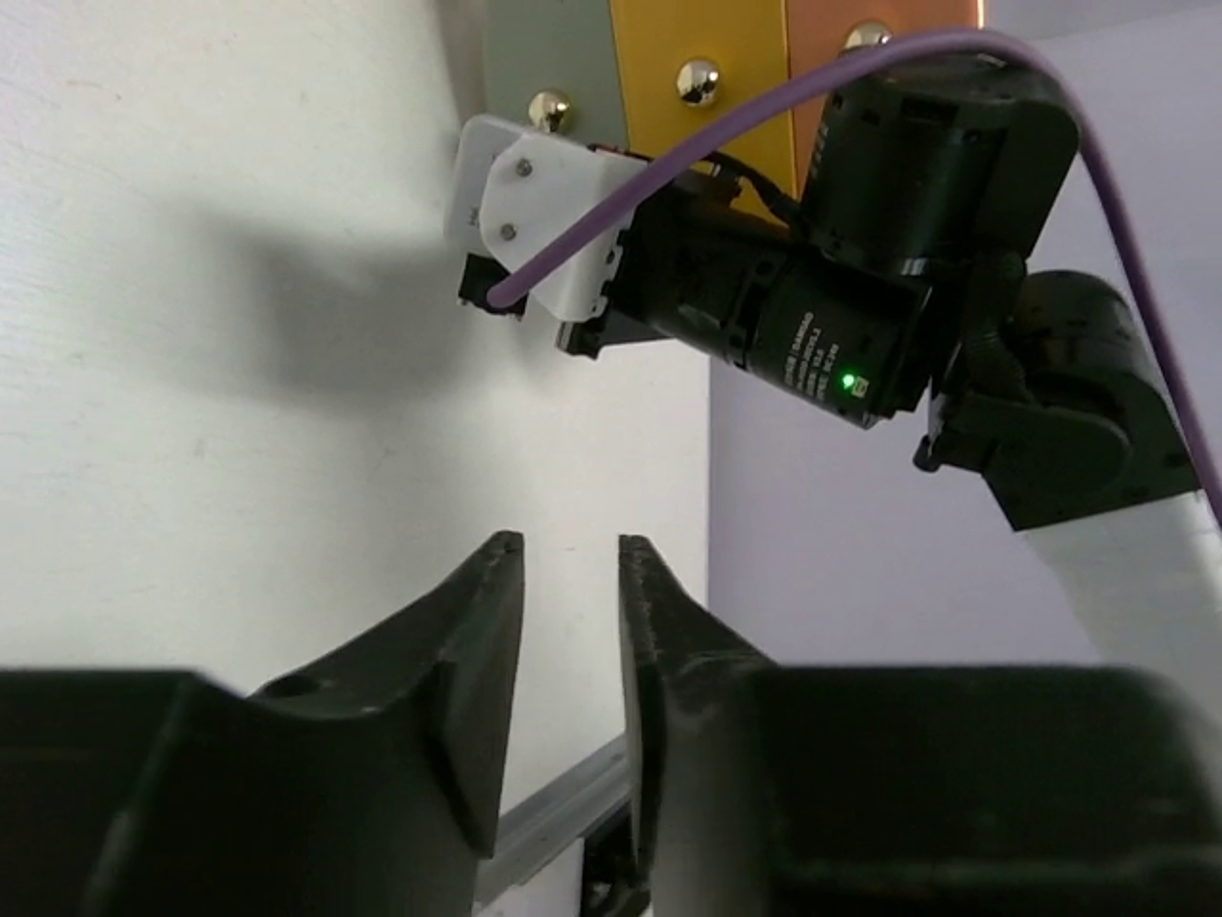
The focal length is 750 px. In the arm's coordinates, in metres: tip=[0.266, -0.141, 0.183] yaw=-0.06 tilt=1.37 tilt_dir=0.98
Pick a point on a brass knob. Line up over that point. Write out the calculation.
Brass knob: pixel (697, 81)
Where the gripper would land: (40, 550)
Gap right in the image ≈ 0.167 m
Gap up in the image ≈ 0.210 m
Image right, in the arm's axes = (cos(yaw), sin(yaw)) = (cos(-0.06), sin(-0.06)) = (0.998, -0.060)
Image up, in the arm's axes = (-sin(yaw), cos(yaw)) = (0.060, 0.998)
Move = gap right × image right + gap up × image up = 0.167 × (0.998, -0.060) + 0.210 × (0.060, 0.998) = (0.179, 0.200) m
New position = tip + move = (0.266, -0.141) + (0.179, 0.200) = (0.445, 0.059) m
Length of the move = √(0.179² + 0.200²) = 0.268 m
Lined up before moving (within 0.02 m)? 0.268 ≥ 0.02, so no
